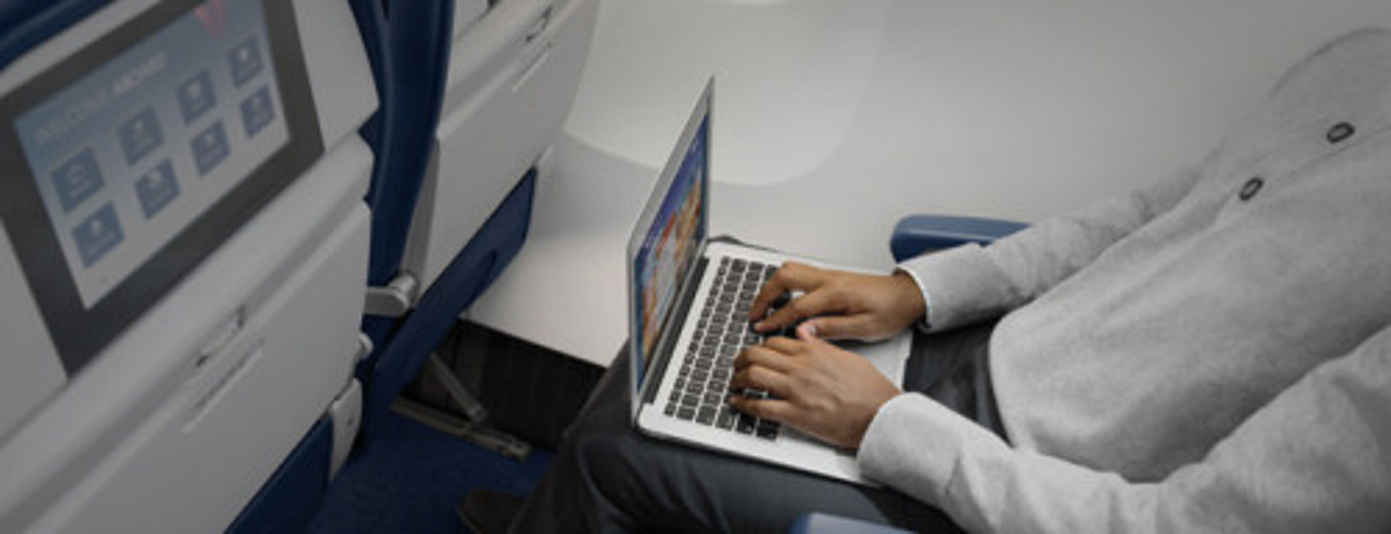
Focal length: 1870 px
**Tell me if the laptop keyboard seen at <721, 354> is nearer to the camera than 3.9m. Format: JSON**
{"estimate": true}

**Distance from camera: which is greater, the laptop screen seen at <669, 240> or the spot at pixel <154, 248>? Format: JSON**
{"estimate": "laptop screen seen at <669, 240>"}

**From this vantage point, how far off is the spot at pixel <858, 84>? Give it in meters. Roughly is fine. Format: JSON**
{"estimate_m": 2.2}

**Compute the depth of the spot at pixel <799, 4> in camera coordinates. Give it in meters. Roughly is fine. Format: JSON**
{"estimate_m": 2.1}

